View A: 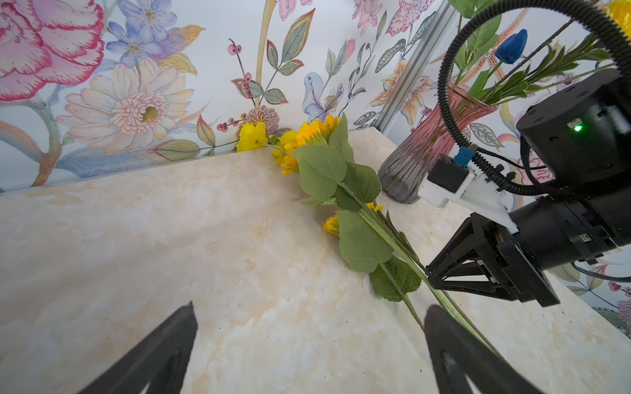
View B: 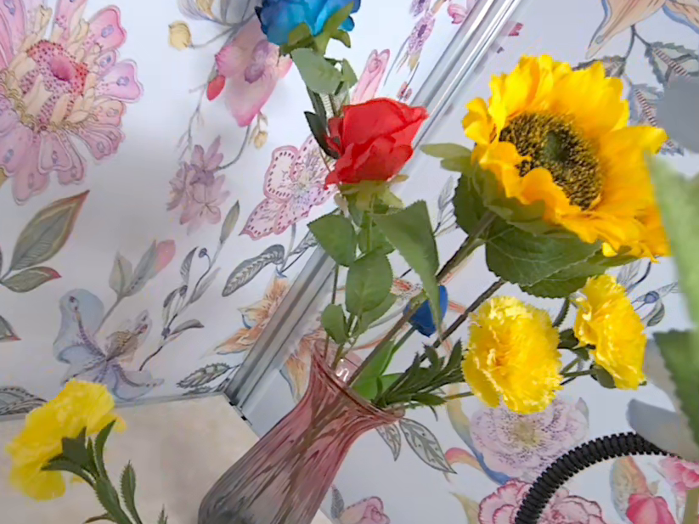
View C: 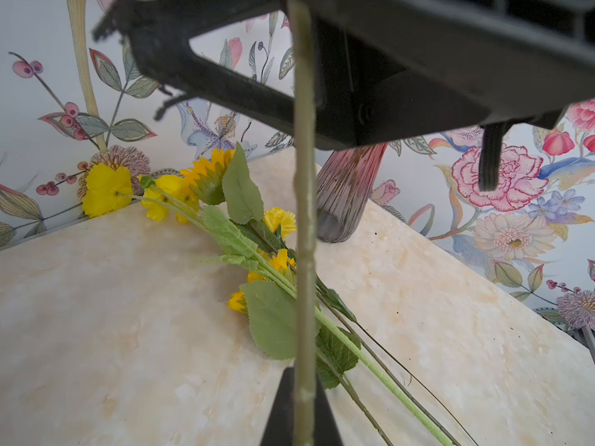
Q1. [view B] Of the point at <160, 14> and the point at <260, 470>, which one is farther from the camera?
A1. It would be the point at <260, 470>.

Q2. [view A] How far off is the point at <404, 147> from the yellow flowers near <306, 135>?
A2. Looks like 22.1 cm.

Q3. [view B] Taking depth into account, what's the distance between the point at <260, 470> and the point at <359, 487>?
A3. Roughly 31.4 cm.

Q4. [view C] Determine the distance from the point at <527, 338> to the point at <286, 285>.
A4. ~45.7 cm

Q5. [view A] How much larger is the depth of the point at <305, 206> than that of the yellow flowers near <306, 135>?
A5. Estimated 5.5 cm.

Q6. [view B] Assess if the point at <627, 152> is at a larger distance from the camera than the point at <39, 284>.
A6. No.

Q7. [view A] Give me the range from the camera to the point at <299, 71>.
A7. Roughly 40.9 cm.

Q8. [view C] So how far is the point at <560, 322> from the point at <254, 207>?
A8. ~70.7 cm

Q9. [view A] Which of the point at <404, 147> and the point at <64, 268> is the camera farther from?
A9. The point at <404, 147>, it's more distant.

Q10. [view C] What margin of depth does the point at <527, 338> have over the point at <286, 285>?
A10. It's 17.4 cm farther away.

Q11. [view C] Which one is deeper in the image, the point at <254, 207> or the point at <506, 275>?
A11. The point at <506, 275>, by depth.

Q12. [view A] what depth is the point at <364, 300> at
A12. Looks like 31.1 cm.

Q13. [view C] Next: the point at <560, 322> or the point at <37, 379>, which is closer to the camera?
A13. The nearer one is the point at <37, 379>.

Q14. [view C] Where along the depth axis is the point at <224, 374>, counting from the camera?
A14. The point at <224, 374> sits about 26.6 cm away.

